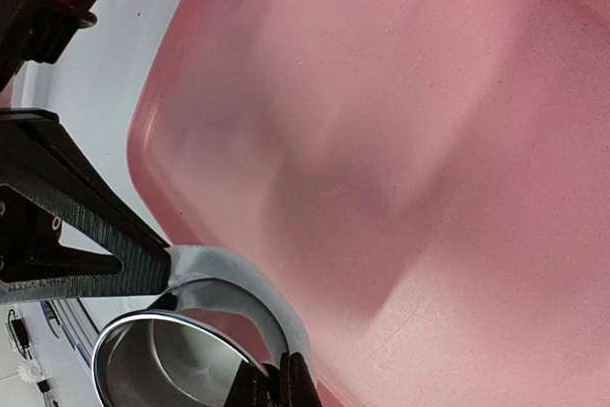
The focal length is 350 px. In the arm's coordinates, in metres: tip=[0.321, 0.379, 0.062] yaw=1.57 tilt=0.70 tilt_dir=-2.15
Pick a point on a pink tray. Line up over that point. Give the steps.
Pink tray: pixel (378, 121)
Spot straight below the gripper: (367, 295)
Gap right in the image ~ 0.003 m
Gap up in the image ~ 0.074 m
Image right, in the arm's axes = (cos(yaw), sin(yaw)) = (cos(1.57), sin(1.57)) = (0.001, 1.000)
Image up, in the arm's axes = (-sin(yaw), cos(yaw)) = (-1.000, 0.001)
Move = gap right * image right + gap up * image up = 0.003 * (0.001, 1.000) + 0.074 * (-1.000, 0.001) = (-0.074, 0.003) m
Target = tip + move = (0.321, 0.379) + (-0.074, 0.003) = (0.247, 0.382) m
Distance to move = sqrt((-0.074)**2 + 0.003**2) = 0.074 m
Lined up to begin with (within 0.02 m)? 0.074 >= 0.02, so no
